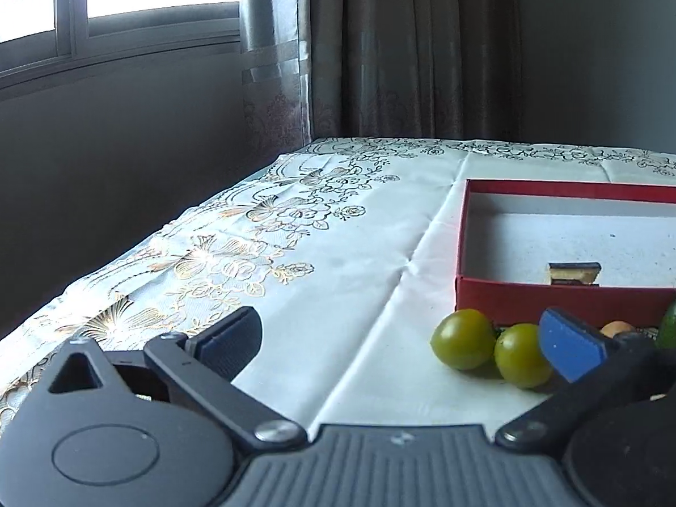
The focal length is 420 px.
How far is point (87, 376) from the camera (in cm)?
7.5
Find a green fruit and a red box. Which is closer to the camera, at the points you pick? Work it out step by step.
Green fruit: pixel (462, 341), depth ≈ 21.3 cm
Red box: pixel (663, 244), depth ≈ 33.7 cm
Compare the depths: 21.3 < 33.7
Answer: green fruit
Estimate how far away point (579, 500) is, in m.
0.04
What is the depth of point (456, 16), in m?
1.00
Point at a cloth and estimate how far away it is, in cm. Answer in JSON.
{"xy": [339, 241], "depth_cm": 37.9}
